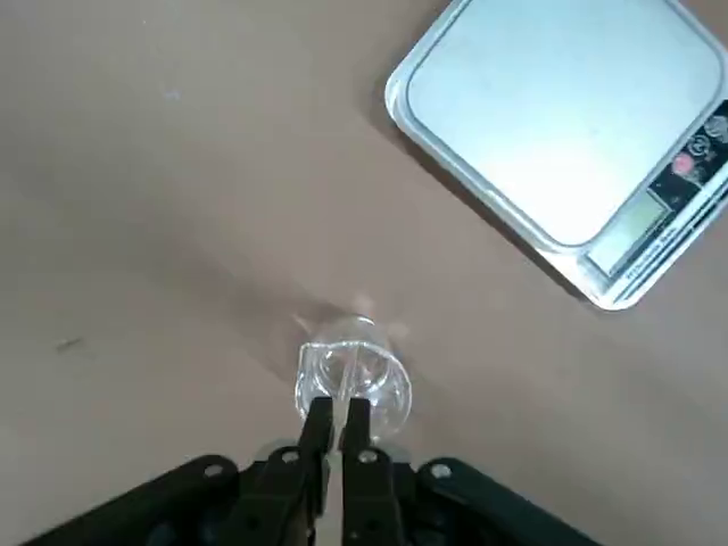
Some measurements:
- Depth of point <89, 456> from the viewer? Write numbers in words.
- two hundred ninety-five millimetres
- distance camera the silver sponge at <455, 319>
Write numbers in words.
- silver sponge not found
